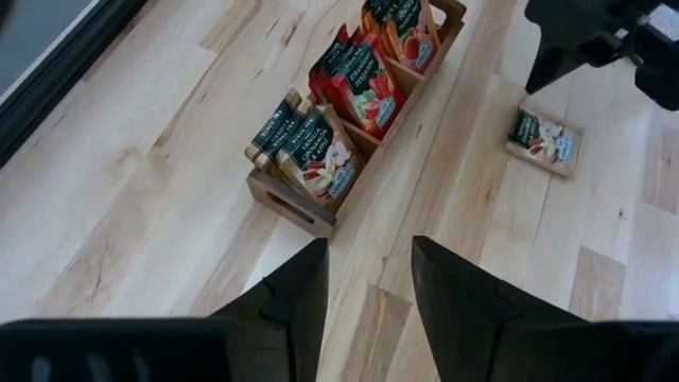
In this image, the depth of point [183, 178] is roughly 30 cm.
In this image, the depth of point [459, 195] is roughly 32 cm.
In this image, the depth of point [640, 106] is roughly 38 cm.
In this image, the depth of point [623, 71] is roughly 39 cm.
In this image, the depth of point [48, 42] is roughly 31 cm.
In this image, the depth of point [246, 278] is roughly 28 cm.
